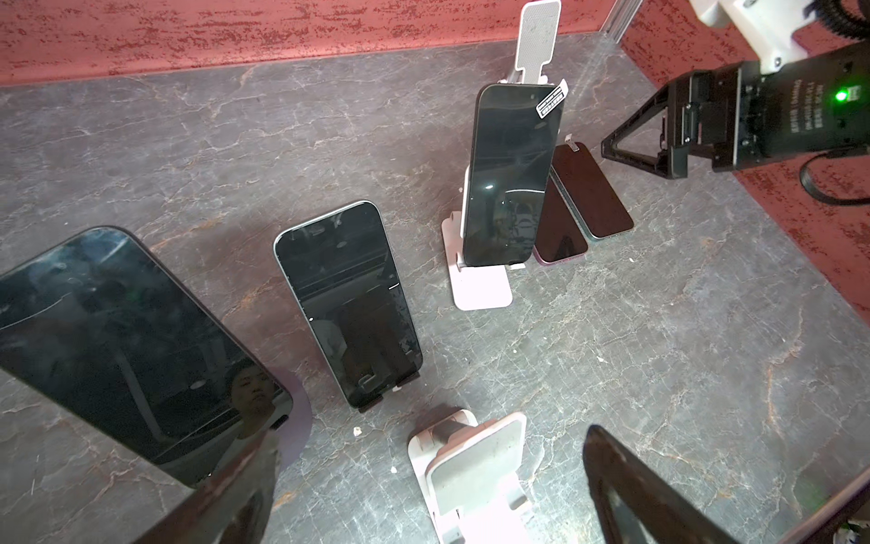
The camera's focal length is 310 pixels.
- Does a tool sliding straight from the large dark phone @ (514, 138) to the black phone @ (110, 338) move toward the image's left edge?
- yes
- Suppose a radar at the camera lens pinged once. Would the echo off the black phone @ (110, 338) arrive before the echo off the large dark phone @ (514, 138)?
- yes
- If the photo were mistakenly rotated 180 degrees and then flipped top-to-bottom, which side of centre would the black phone @ (110, 338) be on, right or left?
- right
- Assuming the large dark phone @ (514, 138) and the black phone @ (110, 338) were identical in real size, which would cover more pixels, the large dark phone @ (514, 138) or the black phone @ (110, 338)?
- the black phone
- Which is nearer to bumping into the top border of the picture: the large dark phone @ (514, 138) or the black phone @ (110, 338)?
- the large dark phone
